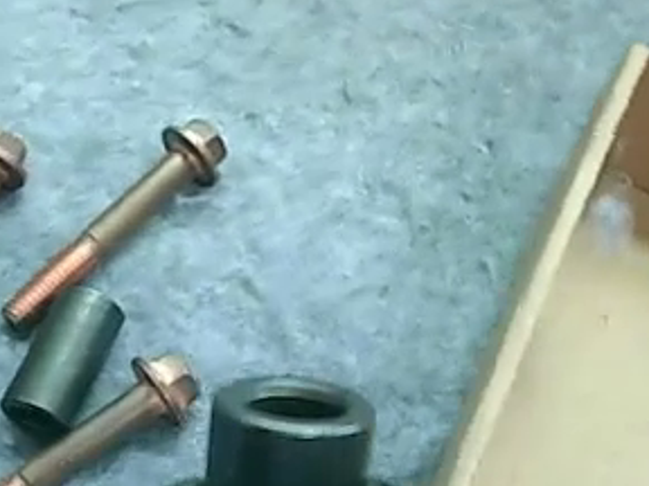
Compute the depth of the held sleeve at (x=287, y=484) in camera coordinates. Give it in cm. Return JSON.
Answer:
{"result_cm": 10.8}
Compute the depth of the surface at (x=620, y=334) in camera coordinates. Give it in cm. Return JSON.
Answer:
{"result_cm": 27.8}
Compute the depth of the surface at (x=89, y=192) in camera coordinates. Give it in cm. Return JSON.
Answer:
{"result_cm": 28.5}
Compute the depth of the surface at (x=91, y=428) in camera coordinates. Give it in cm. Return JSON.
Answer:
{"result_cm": 23.8}
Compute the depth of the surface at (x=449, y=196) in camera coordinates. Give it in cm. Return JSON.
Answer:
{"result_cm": 29.9}
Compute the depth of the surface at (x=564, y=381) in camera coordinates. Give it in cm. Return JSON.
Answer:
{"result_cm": 26.8}
